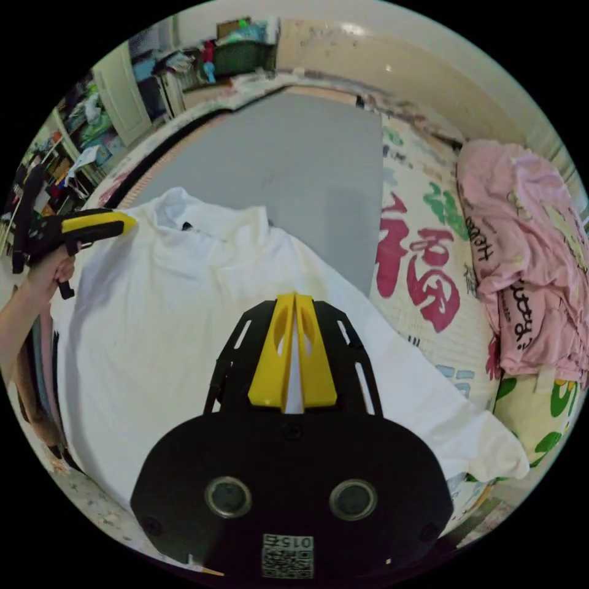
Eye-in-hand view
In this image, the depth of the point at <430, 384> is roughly 0.185 m.
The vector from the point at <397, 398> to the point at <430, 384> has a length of 0.061 m.
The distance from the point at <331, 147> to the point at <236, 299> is 0.383 m.
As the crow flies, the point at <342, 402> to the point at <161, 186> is 0.432 m.
